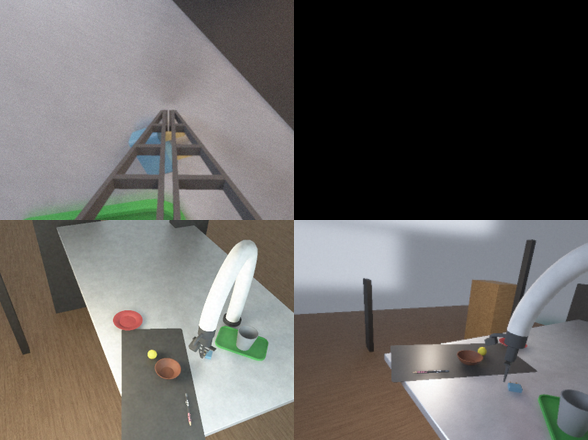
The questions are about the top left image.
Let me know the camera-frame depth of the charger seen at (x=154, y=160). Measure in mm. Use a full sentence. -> In this image, the depth of the charger seen at (x=154, y=160) is roughly 150 millimetres.
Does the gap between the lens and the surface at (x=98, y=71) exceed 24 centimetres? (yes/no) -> No
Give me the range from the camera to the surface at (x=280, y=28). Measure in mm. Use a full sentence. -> The surface at (x=280, y=28) appears at a camera distance of 101 millimetres.
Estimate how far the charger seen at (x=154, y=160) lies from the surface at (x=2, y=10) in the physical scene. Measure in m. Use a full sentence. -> The 3D distance between the surface at (x=2, y=10) and the charger seen at (x=154, y=160) comes to 0.157 metres.
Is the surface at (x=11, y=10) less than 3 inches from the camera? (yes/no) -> No
